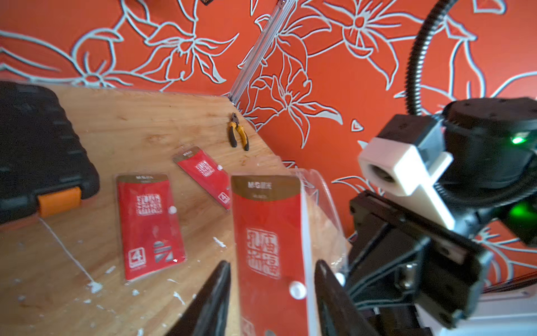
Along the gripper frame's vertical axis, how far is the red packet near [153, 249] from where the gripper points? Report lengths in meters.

down 0.147m

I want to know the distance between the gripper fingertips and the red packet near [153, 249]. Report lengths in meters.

around 0.266m

